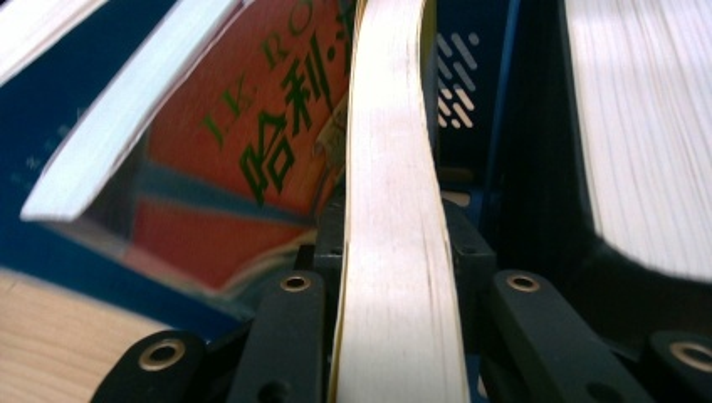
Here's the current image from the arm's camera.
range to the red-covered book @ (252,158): 98 millimeters
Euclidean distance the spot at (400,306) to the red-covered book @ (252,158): 56 millimeters
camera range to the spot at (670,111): 84 millimeters
